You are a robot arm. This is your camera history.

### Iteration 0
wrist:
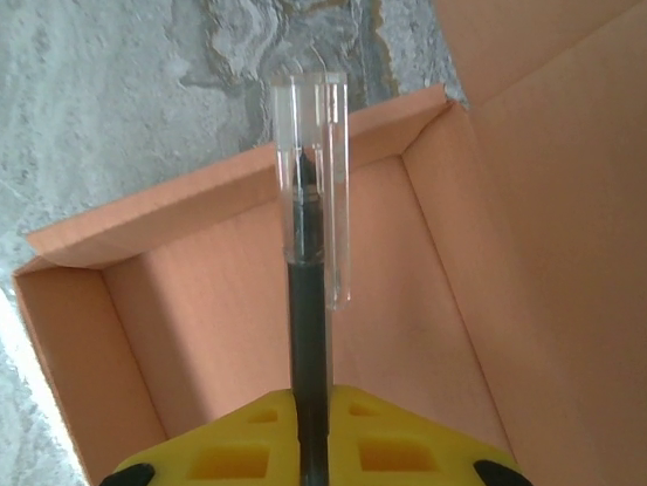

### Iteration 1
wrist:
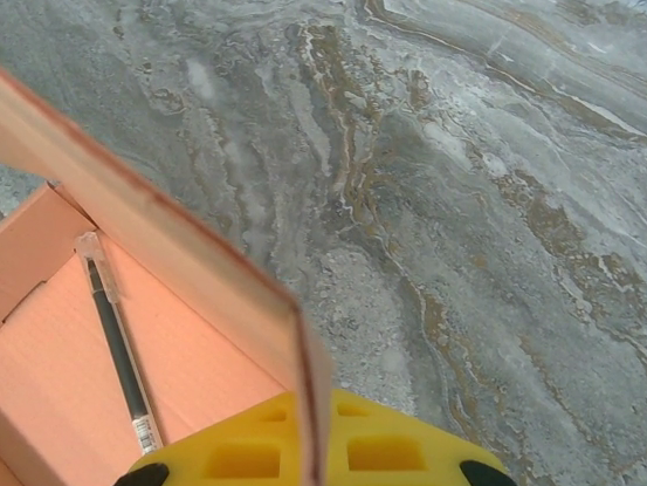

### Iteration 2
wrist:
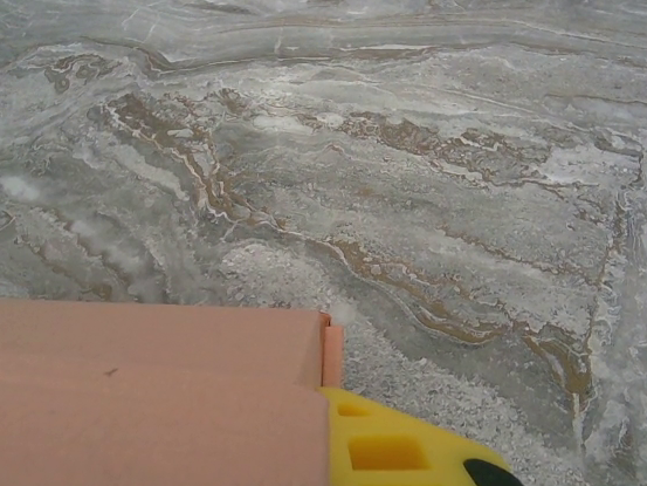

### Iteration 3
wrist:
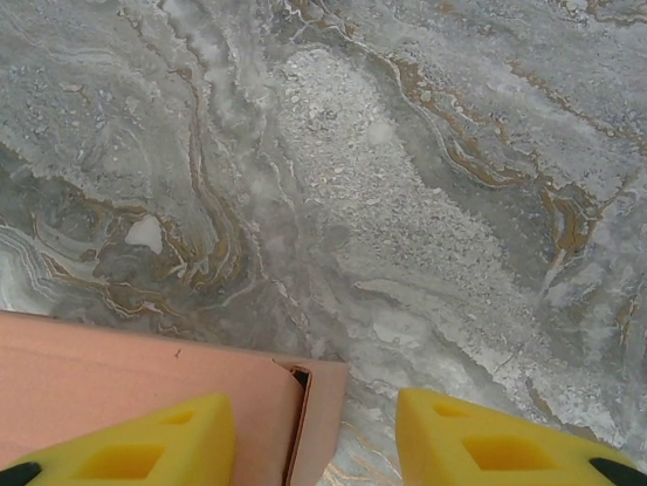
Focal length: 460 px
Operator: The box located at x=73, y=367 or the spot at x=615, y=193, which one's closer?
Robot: The box located at x=73, y=367, it seems.
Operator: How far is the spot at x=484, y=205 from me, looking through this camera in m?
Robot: I'd estimate 0.207 m.
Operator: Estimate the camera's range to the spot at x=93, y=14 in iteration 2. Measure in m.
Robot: 0.378 m, roughly.
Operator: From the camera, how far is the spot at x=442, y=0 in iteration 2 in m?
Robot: The depth is 0.375 m.
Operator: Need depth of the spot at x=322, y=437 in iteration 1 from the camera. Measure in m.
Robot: Around 0.072 m.
